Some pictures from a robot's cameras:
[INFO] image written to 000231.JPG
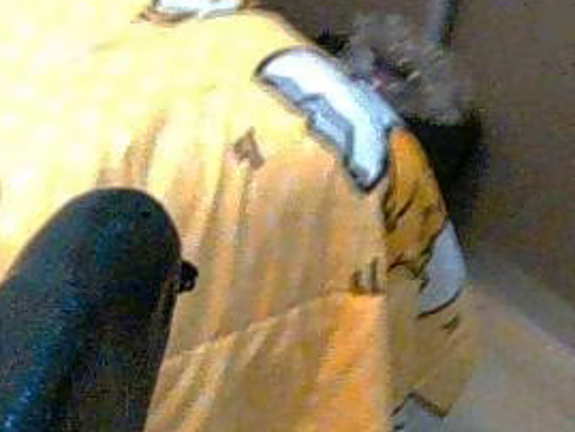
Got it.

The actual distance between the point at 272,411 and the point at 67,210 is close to 52.4 cm.
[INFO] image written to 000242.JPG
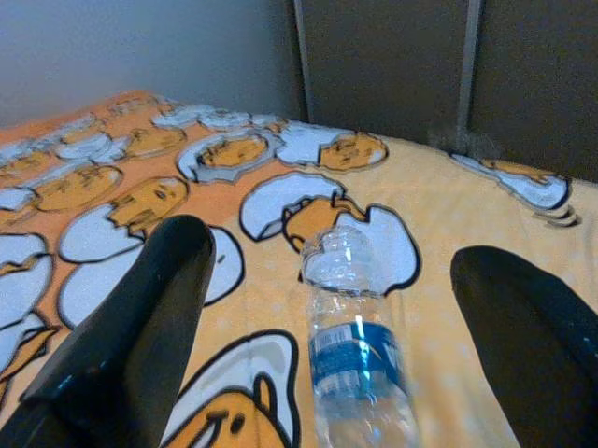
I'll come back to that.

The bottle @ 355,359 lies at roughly 22.9 cm from the camera.
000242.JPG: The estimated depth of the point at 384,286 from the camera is 32.8 cm.
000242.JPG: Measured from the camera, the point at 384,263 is 35.0 cm away.
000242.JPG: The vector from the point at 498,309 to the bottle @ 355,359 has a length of 16.0 cm.
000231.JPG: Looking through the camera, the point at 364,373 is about 60.7 cm away.
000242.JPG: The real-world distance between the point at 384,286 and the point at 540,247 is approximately 15.0 cm.
